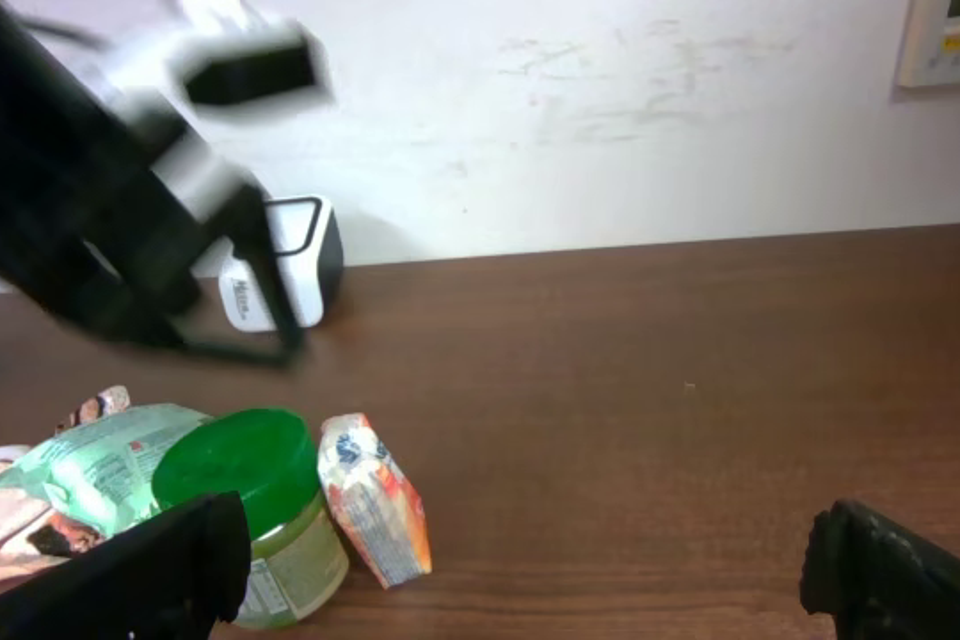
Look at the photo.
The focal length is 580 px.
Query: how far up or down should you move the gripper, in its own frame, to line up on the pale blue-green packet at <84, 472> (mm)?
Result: Go 119 mm down.
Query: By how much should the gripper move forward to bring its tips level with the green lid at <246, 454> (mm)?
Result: That'd be 134 mm.
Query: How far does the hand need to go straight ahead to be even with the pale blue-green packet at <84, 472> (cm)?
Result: Approximately 15.6 cm.
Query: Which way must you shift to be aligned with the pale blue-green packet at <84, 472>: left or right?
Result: My answer: left.
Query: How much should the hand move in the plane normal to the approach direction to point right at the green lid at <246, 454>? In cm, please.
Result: Shift 12.2 cm to the left and 8.9 cm down.
